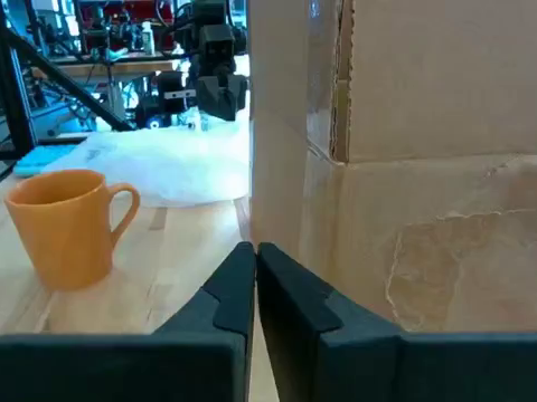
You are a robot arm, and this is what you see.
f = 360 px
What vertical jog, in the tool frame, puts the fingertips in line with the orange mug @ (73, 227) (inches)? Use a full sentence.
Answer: The gripper's vertical error to the orange mug @ (73, 227), expressed in its own frame, is 3.0in down.
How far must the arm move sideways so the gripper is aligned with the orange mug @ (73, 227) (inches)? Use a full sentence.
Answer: The horizontal offset in the image from the tool tip to the orange mug @ (73, 227) is 5.8in to the left.
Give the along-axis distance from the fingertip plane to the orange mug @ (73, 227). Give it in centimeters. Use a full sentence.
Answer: In the gripper's forward direction, the gap from the tips to the orange mug @ (73, 227) measures 19.1cm.
